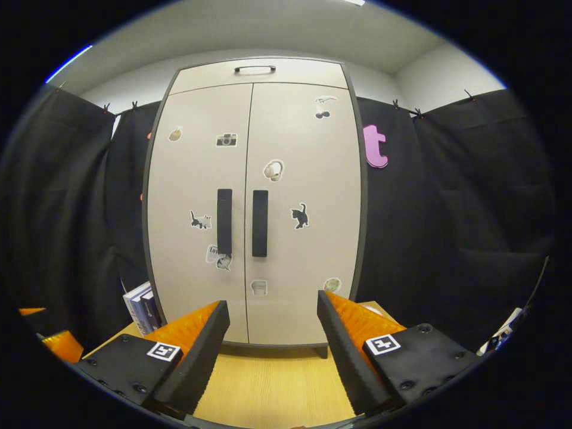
Compute the depth of pixel (120, 171) in camera coordinates. Use cm.
=> Roughly 80.7 centimeters.
what depth is pixel (266, 142) at
Use cm.
=> Depth: 40.1 centimeters.
How far is pixel (154, 290) from where the picture was taken in cm?
=> Roughly 41.0 centimeters.
Estimate depth: pixel (118, 185). Use cm.
=> About 81.3 centimeters from the camera.
What's the depth of pixel (208, 199) in this frame in cm?
=> 40.3 centimeters or so.
depth of pixel (290, 270)
Use cm.
=> Pixel (290, 270) sits about 42.3 centimeters away.
Pixel (314, 90) — depth in cm?
=> 39.5 centimeters from the camera.
